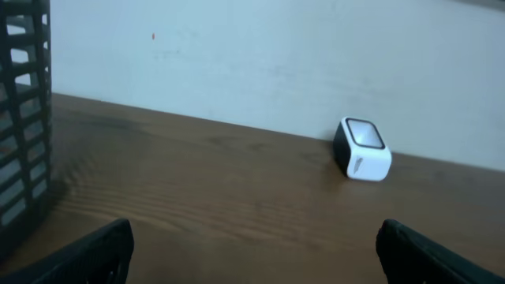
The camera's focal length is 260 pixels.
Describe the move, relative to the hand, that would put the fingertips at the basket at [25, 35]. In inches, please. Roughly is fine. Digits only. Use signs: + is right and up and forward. -8, +2, +6
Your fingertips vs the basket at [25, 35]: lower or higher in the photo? lower
